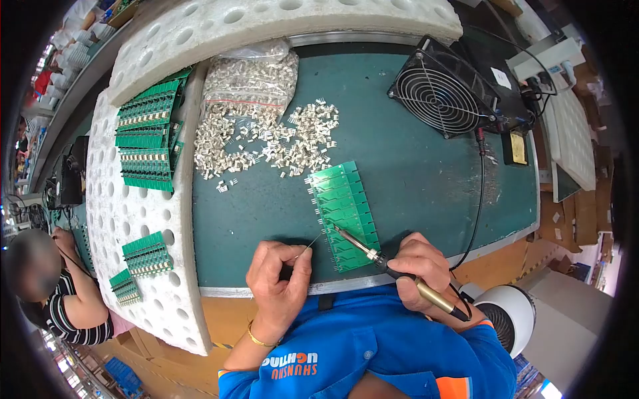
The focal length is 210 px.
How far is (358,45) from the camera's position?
0.252 m

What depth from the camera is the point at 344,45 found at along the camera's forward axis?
251mm

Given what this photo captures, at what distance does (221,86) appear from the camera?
0.782 feet

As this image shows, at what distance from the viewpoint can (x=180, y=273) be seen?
24.8 cm

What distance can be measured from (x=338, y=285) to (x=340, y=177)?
0.504 feet

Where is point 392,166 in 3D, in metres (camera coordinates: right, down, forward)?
(0.107, -0.051, 0.268)

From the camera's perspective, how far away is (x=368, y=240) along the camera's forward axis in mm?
264

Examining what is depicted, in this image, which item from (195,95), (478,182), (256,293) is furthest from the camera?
(478,182)

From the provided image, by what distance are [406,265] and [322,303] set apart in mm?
190

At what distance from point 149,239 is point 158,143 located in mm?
153

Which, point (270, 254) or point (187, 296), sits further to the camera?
point (187, 296)

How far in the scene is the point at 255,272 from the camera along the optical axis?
0.711 ft

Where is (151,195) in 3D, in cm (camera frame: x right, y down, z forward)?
(-25.3, -1.2, 24.2)

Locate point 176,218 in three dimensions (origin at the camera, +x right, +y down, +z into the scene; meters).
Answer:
(-0.198, 0.021, 0.242)

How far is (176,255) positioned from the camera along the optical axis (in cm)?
24.6

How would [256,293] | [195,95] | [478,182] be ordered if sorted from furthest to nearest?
[478,182] > [195,95] > [256,293]

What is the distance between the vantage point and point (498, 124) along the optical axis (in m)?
0.200

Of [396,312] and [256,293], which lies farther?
[396,312]

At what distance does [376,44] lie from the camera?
0.250m

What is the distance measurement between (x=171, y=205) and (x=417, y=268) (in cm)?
32.5

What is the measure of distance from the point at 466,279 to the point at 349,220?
140.4 centimetres

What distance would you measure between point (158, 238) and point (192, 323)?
0.154 metres
